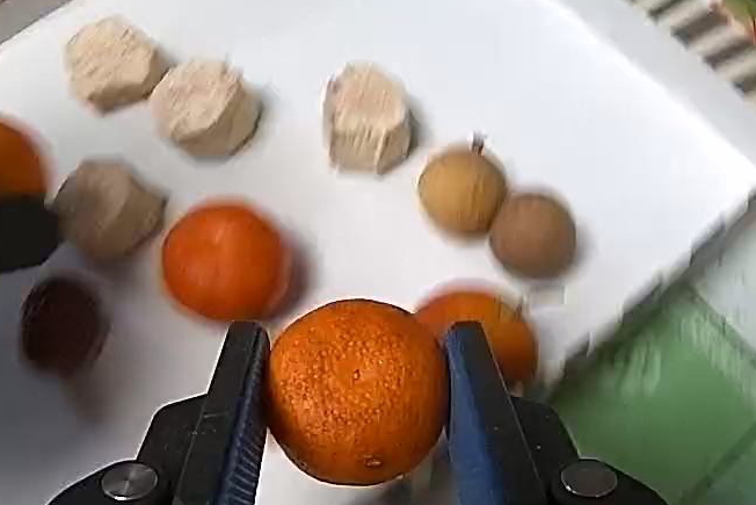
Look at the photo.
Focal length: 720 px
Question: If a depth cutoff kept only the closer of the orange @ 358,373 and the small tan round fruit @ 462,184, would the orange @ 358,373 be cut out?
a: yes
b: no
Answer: b

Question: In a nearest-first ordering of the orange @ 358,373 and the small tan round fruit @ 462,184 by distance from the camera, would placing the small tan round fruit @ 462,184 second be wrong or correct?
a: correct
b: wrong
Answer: a

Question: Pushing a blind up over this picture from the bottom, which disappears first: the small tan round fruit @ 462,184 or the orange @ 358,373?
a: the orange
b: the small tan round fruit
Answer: a

